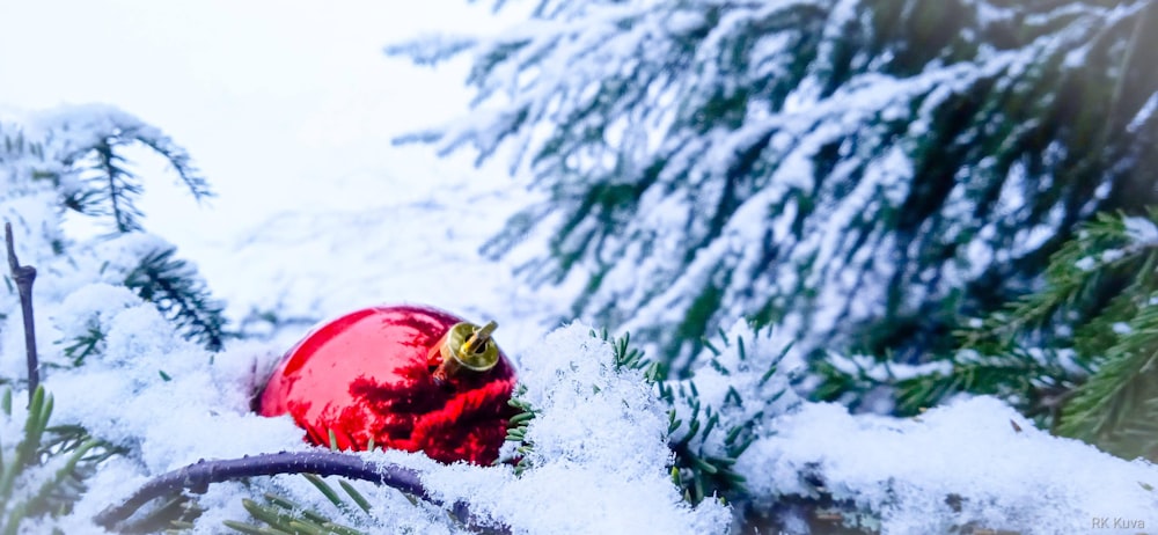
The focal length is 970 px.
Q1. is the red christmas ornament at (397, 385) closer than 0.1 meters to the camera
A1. nope

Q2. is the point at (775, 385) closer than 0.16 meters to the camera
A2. nope

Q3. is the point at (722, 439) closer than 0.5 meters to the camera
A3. yep

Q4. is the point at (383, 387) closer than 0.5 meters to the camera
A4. yep

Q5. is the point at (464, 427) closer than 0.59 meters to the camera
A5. yep

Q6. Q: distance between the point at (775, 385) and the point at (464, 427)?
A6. 85 millimeters

